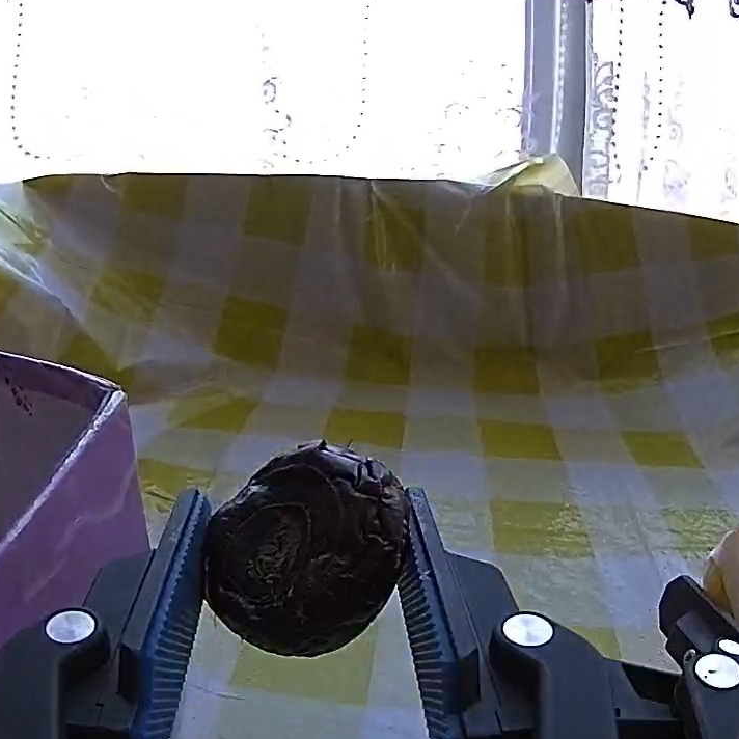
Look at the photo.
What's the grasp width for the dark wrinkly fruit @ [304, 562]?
0.042 m
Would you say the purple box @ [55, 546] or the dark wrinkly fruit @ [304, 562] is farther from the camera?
The purple box
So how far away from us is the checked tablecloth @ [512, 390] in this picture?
0.532 m
